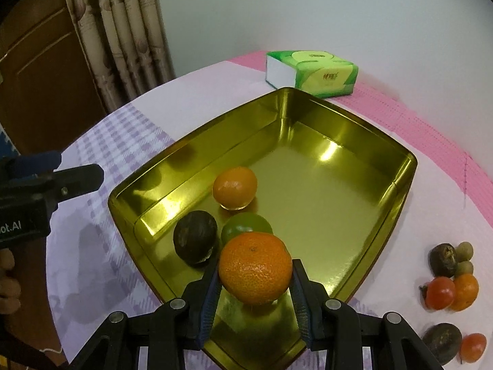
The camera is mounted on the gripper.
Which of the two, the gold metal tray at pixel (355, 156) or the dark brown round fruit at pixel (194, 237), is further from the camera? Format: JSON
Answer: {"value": "gold metal tray"}
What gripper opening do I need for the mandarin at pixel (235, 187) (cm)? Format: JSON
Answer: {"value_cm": 3.9}
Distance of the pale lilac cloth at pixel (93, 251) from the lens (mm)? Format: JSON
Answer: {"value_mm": 174}
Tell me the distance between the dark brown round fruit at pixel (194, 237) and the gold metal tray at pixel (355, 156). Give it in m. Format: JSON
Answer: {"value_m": 0.186}
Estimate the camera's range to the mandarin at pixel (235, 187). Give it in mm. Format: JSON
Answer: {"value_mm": 165}
